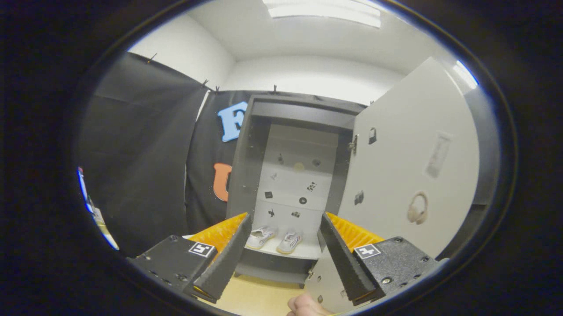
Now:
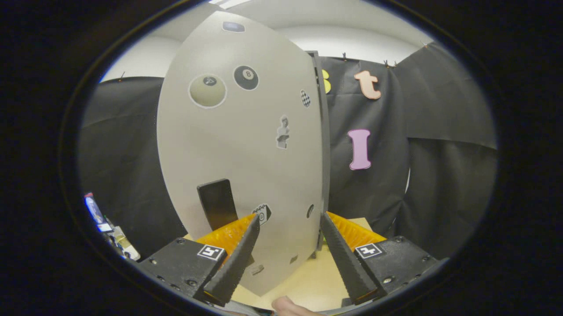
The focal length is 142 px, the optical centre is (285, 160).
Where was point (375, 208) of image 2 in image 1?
hidden
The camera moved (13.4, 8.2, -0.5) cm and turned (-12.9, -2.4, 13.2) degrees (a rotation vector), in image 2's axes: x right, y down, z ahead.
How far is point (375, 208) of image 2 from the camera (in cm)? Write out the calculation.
Same point in image 1: hidden, so can't triangulate
Estimated depth ≈ 92.9 cm
